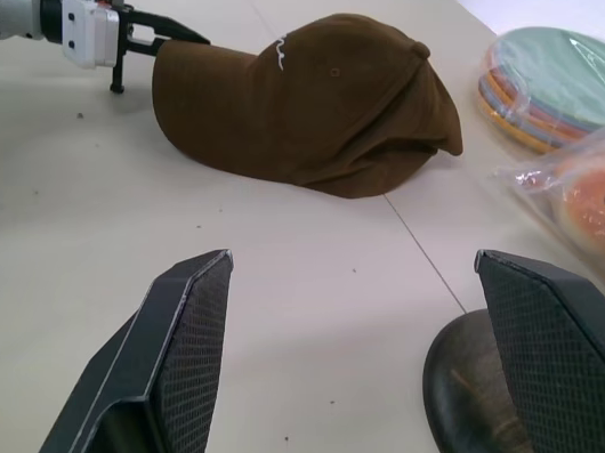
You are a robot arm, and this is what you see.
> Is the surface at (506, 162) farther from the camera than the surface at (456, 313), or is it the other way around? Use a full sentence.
Comparing how far the surface at (506, 162) and the surface at (456, 313) are from the camera, the farther is the surface at (506, 162).
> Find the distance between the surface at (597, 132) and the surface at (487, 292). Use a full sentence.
From the surface at (597, 132) to the surface at (487, 292) it is 0.500 meters.
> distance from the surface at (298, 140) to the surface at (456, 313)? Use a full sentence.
The estimated distance from the surface at (456, 313) to the surface at (298, 140) is 0.193 meters.
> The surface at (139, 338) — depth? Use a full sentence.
From where the picture was taken, the surface at (139, 338) is about 0.064 meters away.
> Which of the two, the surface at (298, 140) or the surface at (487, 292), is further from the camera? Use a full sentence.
As for the surface at (298, 140) and the surface at (487, 292), the farther away is the surface at (298, 140).
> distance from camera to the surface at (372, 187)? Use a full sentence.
By my estimate, the surface at (372, 187) is 0.409 meters from the camera.
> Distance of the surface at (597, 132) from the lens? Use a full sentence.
Looking through the camera, the surface at (597, 132) is about 0.496 meters away.
